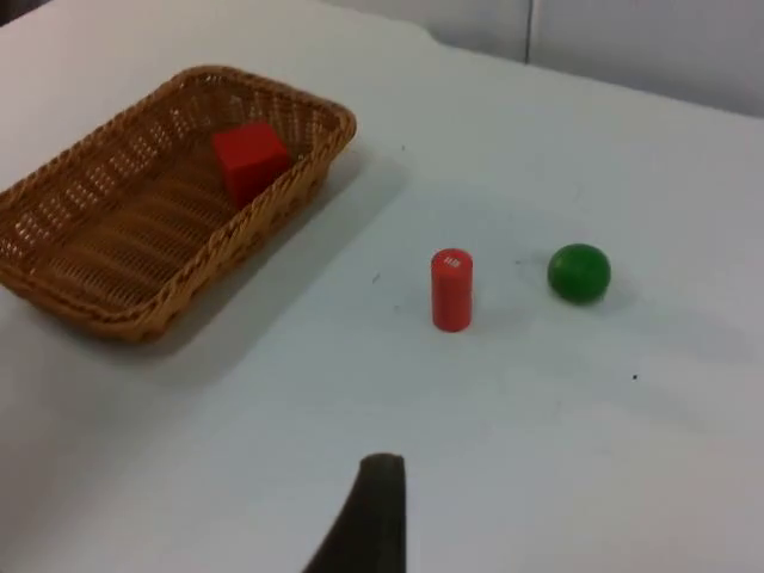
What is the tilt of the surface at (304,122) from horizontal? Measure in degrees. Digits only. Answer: 76
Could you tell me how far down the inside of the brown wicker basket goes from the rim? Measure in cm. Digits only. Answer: 5
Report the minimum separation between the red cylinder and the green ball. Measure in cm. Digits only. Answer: 6
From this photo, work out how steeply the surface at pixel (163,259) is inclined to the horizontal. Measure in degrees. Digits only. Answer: 1
